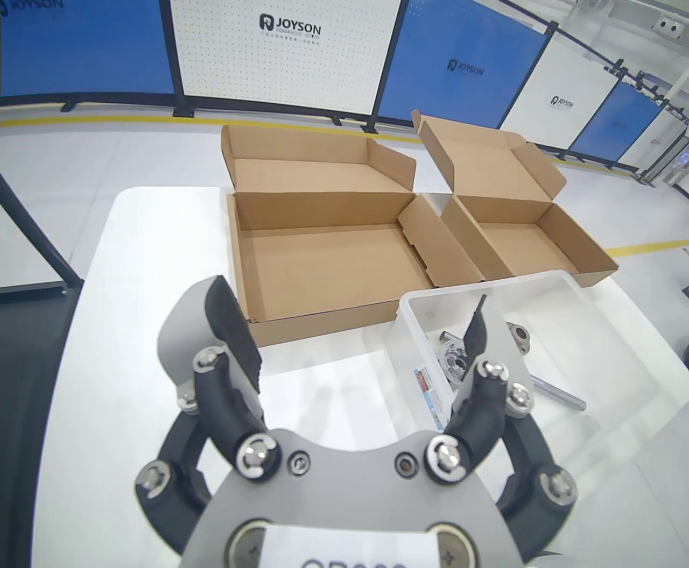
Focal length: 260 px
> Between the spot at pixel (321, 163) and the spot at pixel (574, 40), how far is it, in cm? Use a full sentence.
The direct distance between the spot at pixel (574, 40) and the spot at pixel (321, 163) works out to 293.7 cm.
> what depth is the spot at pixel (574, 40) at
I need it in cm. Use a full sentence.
From the viewpoint of this photo, the spot at pixel (574, 40) is 183.1 cm away.
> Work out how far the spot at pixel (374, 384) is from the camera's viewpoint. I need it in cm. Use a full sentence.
From the lens, the spot at pixel (374, 384) is about 31.7 cm away.
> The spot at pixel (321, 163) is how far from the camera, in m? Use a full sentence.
Along the camera's viewing axis, the spot at pixel (321, 163) is 0.580 m out.
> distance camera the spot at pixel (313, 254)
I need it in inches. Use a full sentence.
The distance from the camera to the spot at pixel (313, 254) is 16.9 in.
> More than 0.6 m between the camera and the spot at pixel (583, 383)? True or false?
False.
